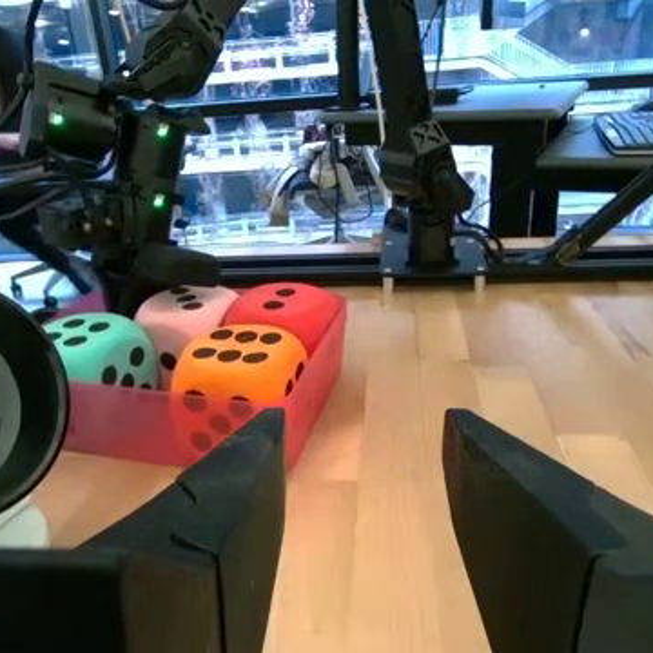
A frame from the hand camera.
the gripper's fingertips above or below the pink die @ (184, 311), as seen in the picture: Below.
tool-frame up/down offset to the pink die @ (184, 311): Down: 9.5 centimetres.
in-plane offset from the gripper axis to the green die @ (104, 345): Left: 16.2 centimetres, then down: 10.5 centimetres.
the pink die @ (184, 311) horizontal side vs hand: Left.
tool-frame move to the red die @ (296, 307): Left: 1.8 centimetres, then down: 8.9 centimetres, then forward: 36.0 centimetres.
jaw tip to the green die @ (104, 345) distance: 36.9 centimetres.
